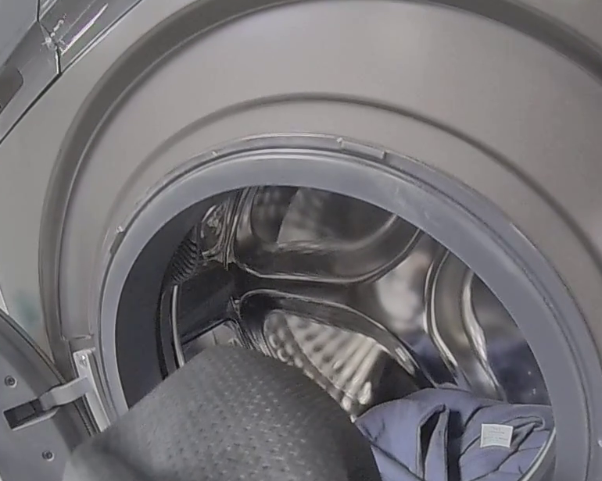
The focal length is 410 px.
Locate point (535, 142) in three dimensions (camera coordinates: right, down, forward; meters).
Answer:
(0.086, -0.038, 0.139)

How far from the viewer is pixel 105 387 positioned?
28.8 centimetres

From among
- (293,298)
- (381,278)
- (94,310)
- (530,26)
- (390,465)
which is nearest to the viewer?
(530,26)

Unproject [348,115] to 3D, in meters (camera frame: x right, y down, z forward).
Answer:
(0.020, -0.053, 0.172)

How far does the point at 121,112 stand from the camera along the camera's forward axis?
227mm

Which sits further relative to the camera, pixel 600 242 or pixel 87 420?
pixel 87 420

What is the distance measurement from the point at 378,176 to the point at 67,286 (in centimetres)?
25.7

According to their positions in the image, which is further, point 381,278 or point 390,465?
point 381,278

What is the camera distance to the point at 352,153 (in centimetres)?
16.8

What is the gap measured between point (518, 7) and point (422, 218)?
8.7 centimetres

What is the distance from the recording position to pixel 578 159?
5.22 inches

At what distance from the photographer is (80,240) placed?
0.890 ft

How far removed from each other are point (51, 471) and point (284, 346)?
371 millimetres

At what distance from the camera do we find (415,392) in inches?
18.86

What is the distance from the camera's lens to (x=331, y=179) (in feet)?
0.57

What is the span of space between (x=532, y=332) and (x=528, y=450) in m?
0.30

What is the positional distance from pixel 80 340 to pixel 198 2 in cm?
26.7

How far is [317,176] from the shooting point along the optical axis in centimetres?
17.5

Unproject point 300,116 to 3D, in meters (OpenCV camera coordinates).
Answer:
(0.000, -0.056, 0.182)

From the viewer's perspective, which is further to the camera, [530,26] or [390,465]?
[390,465]

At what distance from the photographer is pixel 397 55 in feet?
0.51

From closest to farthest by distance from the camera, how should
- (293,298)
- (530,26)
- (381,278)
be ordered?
(530,26) < (381,278) < (293,298)

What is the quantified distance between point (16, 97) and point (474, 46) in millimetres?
306
